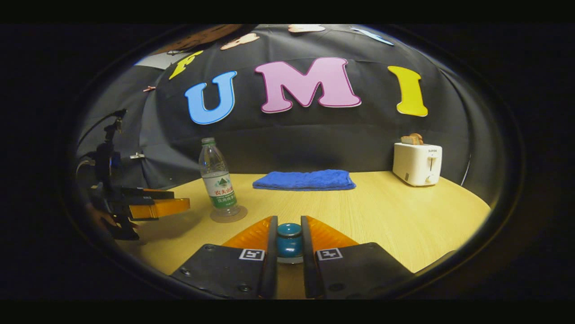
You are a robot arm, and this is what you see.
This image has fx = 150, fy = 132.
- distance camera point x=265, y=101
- About 548 mm
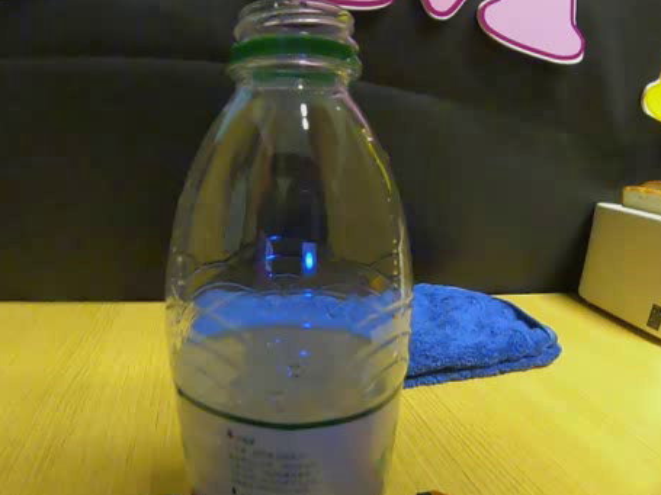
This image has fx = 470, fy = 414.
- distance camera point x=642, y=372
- About 377 mm
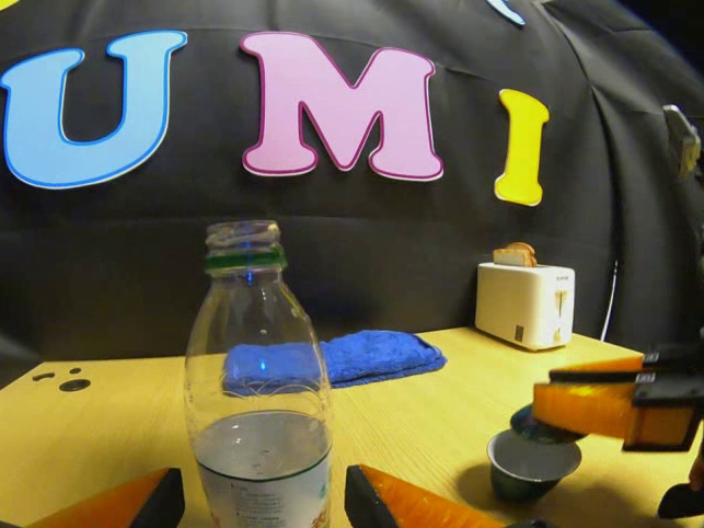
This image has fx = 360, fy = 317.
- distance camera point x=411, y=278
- About 651 mm
